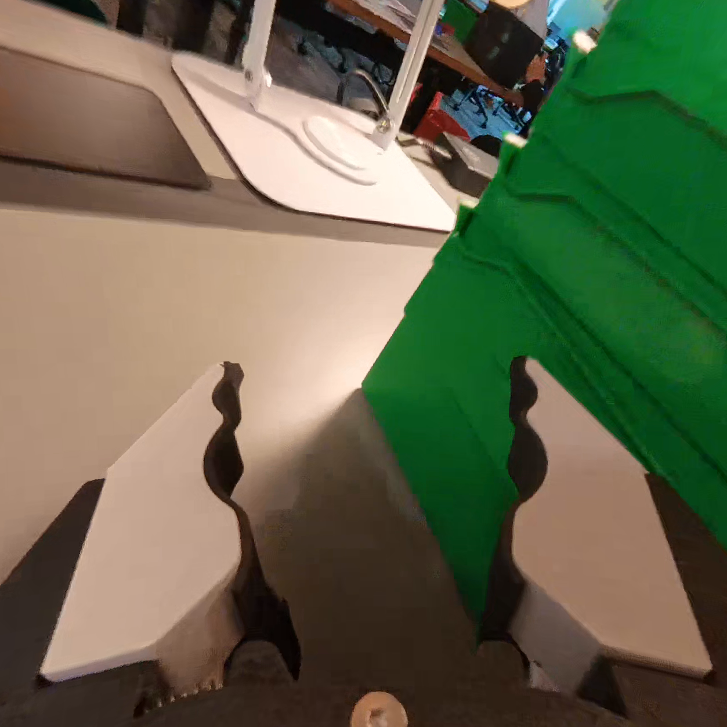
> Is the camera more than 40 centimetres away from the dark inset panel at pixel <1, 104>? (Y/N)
N
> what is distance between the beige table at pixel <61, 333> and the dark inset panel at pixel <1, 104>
About 14.1 centimetres
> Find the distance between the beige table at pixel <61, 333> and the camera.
About 17.4 centimetres
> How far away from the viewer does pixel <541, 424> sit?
About 9.9 centimetres
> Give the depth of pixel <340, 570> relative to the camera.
About 16.6 centimetres
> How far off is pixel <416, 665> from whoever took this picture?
About 15.5 centimetres
